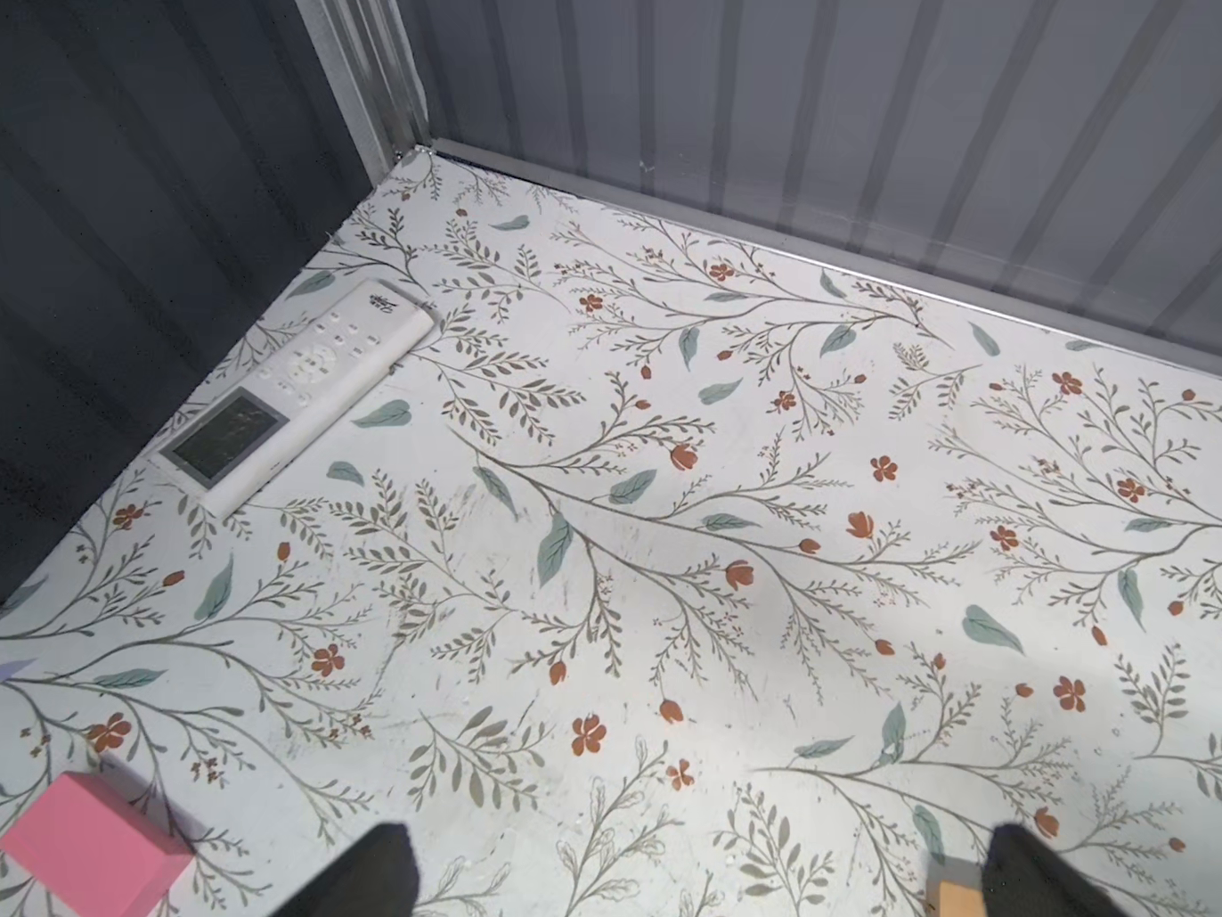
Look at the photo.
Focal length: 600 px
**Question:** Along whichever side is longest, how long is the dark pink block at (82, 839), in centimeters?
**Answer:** 6.3cm.

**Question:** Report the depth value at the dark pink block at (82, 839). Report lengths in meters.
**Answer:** 0.232m.

